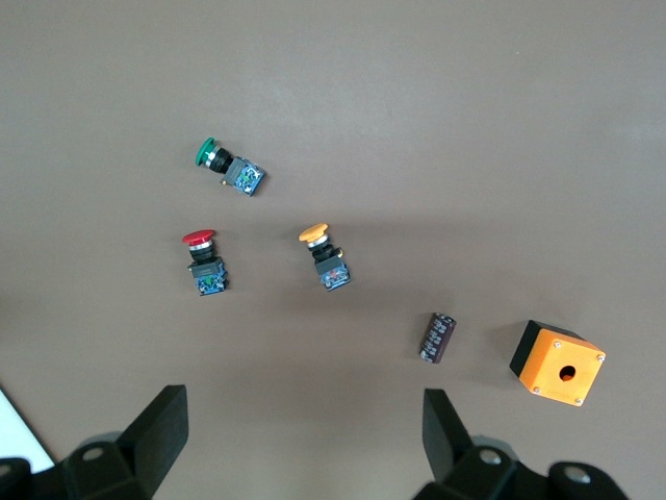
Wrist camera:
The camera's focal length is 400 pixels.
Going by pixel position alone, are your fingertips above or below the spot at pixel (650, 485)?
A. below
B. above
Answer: B
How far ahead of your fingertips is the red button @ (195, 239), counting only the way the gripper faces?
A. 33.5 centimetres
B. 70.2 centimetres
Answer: A
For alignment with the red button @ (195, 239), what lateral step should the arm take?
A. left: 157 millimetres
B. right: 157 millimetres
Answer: A
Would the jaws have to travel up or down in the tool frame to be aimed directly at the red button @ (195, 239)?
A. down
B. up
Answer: B
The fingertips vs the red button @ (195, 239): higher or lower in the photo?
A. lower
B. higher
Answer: A
